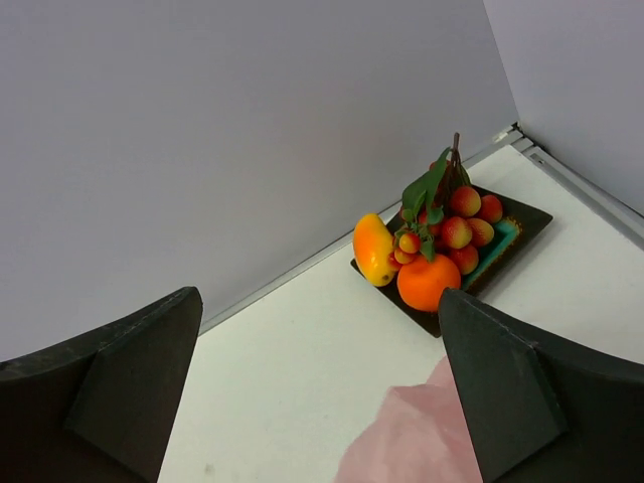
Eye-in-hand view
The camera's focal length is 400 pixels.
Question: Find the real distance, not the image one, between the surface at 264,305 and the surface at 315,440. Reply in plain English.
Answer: That's roughly 0.276 m.

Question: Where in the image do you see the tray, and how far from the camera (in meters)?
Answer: 528,216, 0.487 m

